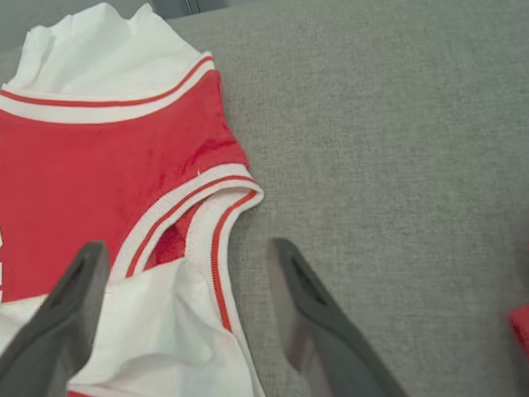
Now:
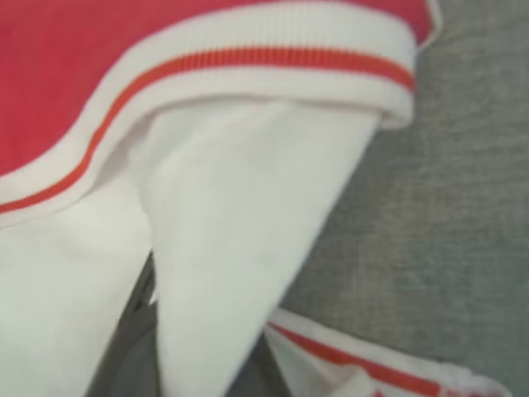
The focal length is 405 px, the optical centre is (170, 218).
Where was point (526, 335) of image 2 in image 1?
out of view
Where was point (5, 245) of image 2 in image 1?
out of view
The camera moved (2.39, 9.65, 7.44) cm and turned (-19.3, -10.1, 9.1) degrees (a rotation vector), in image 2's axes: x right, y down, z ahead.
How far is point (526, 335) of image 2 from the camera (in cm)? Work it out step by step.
In image 1: out of view, so can't triangulate
Depth by eye ≈ 7.8 cm
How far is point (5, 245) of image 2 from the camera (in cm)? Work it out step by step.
In image 1: out of view, so can't triangulate
Depth by eye ≈ 13.3 cm
